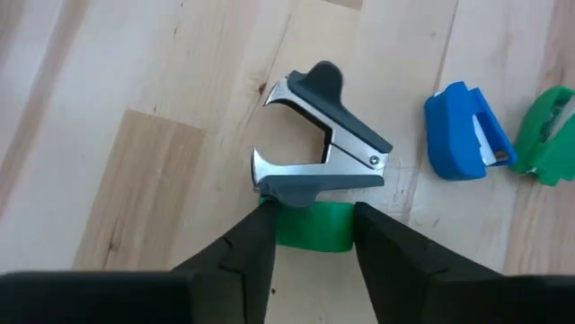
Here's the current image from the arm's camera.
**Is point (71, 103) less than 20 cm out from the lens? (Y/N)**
Y.

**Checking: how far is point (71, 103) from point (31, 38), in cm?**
Approximately 3.6 cm.

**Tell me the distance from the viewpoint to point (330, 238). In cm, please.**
Approximately 10.1 cm.

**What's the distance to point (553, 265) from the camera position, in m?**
Approximately 0.125 m.

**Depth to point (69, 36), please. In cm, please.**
Approximately 13.2 cm.

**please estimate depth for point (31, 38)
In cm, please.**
Approximately 13.2 cm.

